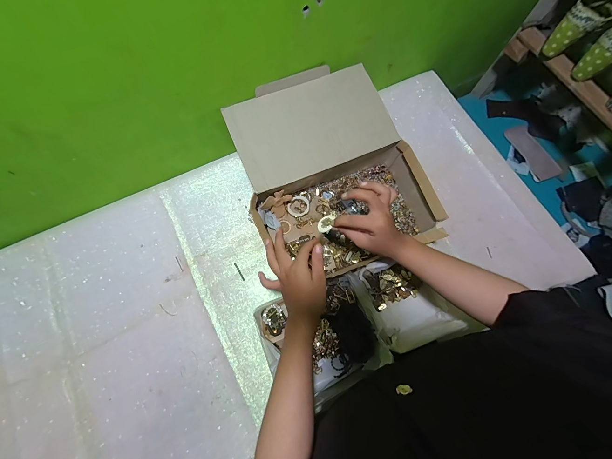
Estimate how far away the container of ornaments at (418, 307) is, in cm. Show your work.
Opposite edges: (348, 280), (485, 327)
Physical size ≈ 28.4 cm
Apparent size = √((485 − 348)² + (327 − 280)²) = 145 px
Focal length ≈ 260 px
Distance from the camera = focal length × physical size ÷ apparent size = 260 × 28.4 ÷ 145 = 50.9 cm
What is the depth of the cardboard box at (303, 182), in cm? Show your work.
Opposite edges: (298, 73), (366, 265)
Physical size ≈ 43.1 cm
Apparent size = √((366 − 298)² + (265 − 73)²) = 204 px
Distance from the camera = focal length × physical size ÷ apparent size = 260 × 43.1 ÷ 204 = 54.9 cm
